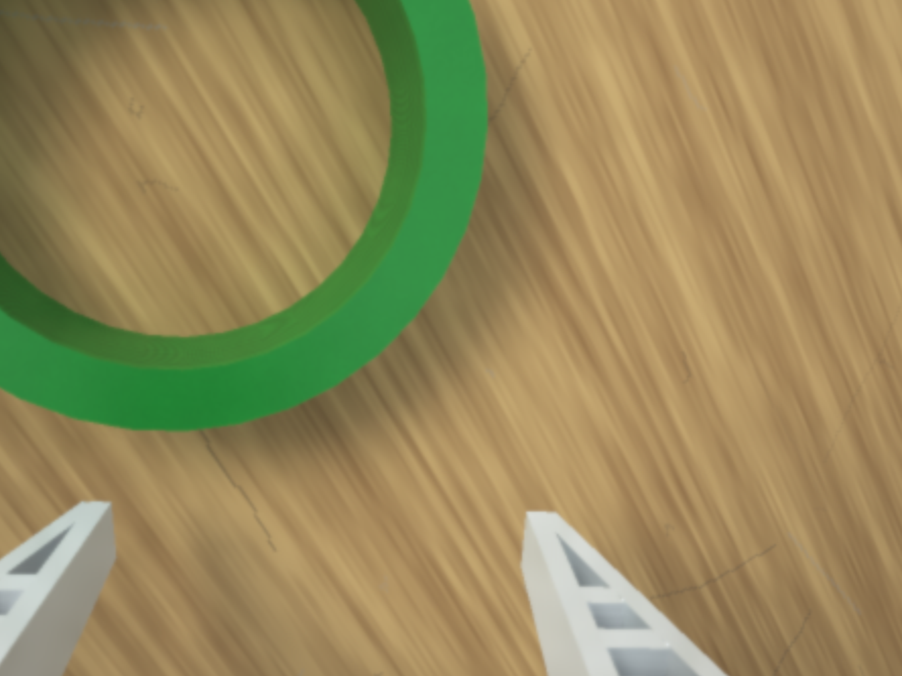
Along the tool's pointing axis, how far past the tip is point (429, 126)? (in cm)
1.7 centimeters.
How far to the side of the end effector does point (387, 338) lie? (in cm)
1.1 centimeters right.
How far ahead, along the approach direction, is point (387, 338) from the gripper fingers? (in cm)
1.2 centimeters.
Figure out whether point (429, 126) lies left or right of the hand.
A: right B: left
A
